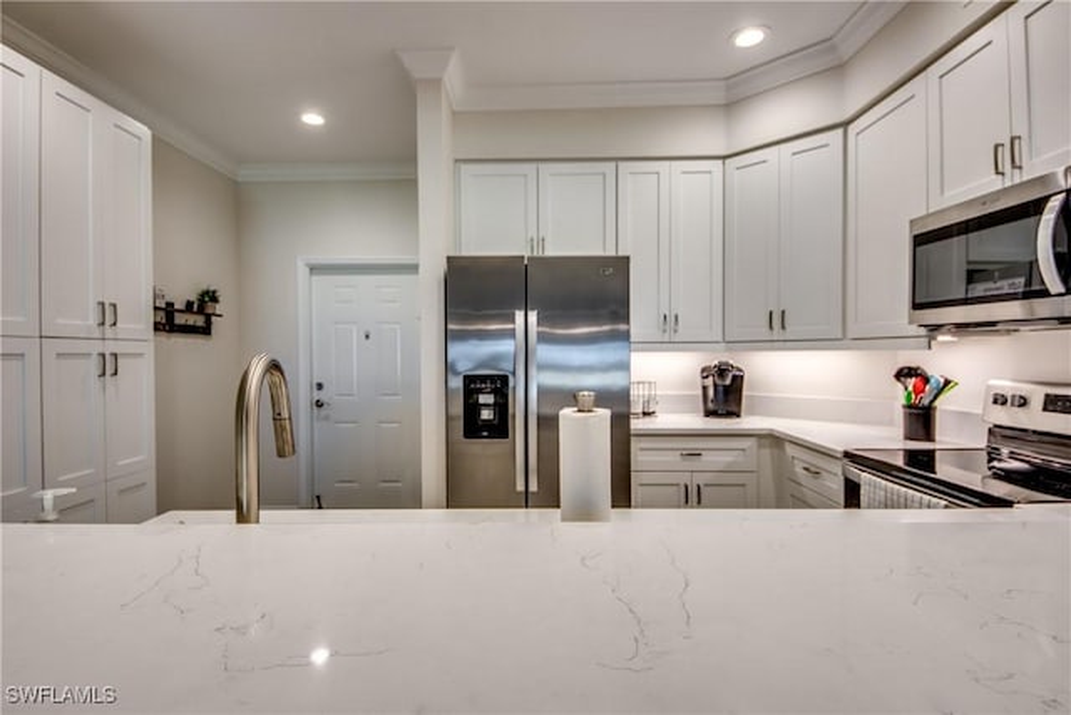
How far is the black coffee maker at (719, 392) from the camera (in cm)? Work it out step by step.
Endpoints: (722, 360), (722, 417)
Physical size: about 34.6 cm
Size in pixels = 417 - 360 = 57 px
Focal length: about 490 px
Distance from the camera = focal length * physical size / size in pixels = 490 * 34.6 / 57 = 297.4 cm
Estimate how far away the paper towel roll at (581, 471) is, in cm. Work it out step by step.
Endpoints: (584, 411), (585, 522)
Physical size: about 15.9 cm
Size in pixels = sqrt((585 - 584)^2 + (522 - 411)^2) = 111 px
Distance from the camera = focal length * physical size / size in pixels = 490 * 15.9 / 111 = 70.2 cm
